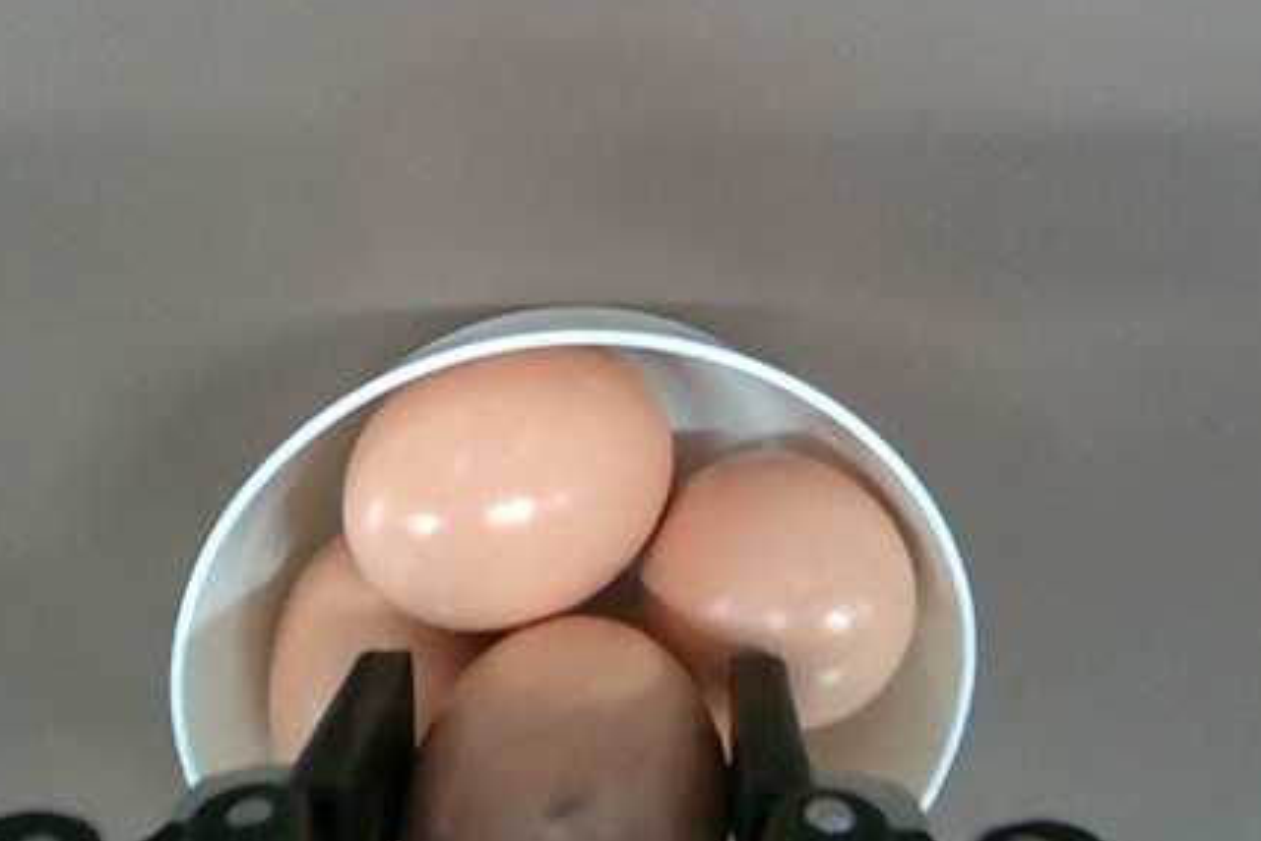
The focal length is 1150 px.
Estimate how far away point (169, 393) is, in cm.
19.4
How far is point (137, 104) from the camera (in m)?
0.18
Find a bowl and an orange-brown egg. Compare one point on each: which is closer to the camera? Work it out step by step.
Bowl: at (725, 399), depth ≈ 19.1 cm
Orange-brown egg: at (509, 476), depth ≈ 15.5 cm
Depths: 15.5 < 19.1
Closer: orange-brown egg
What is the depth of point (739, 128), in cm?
18.9
